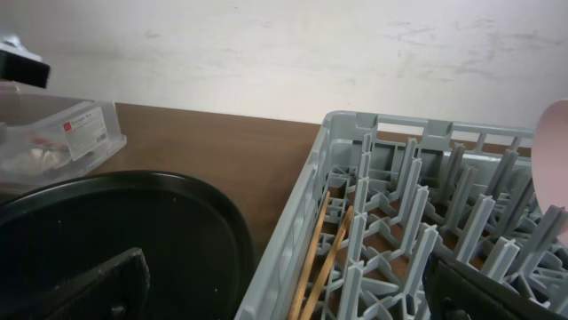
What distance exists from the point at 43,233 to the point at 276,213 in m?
0.283

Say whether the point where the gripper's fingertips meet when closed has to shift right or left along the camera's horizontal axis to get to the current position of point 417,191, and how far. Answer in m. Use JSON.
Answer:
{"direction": "right", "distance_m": 0.125}

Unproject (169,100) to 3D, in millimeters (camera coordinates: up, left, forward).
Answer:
(149, 282, 726)

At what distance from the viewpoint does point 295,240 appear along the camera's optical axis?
239 mm

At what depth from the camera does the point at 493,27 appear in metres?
0.476

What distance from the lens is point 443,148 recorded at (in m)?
0.395

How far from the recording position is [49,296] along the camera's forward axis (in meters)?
0.063

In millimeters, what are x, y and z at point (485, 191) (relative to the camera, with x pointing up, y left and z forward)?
(-44, -274, 385)

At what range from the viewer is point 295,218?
0.772ft

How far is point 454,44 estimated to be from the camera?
0.503 m

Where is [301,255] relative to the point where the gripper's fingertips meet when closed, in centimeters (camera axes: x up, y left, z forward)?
(-5.3, -1.8, 16.9)

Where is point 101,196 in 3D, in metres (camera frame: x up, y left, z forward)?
(-0.053, 0.253, 0.403)

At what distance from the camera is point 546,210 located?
0.260 m

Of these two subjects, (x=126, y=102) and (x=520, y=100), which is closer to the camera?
(x=520, y=100)

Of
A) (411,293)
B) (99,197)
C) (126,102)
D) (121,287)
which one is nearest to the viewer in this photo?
(121,287)

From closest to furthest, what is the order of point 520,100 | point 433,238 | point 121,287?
point 121,287 < point 433,238 < point 520,100

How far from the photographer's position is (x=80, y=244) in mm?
327

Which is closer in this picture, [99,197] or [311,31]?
[99,197]

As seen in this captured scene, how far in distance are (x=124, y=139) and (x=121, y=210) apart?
21.9cm

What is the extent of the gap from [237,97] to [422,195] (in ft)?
1.641

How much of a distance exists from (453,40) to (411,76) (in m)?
0.087

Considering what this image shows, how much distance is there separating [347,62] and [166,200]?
1.364ft

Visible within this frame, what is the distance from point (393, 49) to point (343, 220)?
364 mm

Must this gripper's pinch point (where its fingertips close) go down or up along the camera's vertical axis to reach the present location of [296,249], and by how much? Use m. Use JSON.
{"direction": "down", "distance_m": 0.040}

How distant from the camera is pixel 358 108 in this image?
0.602m

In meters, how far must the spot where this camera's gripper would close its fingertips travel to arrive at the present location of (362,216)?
0.158
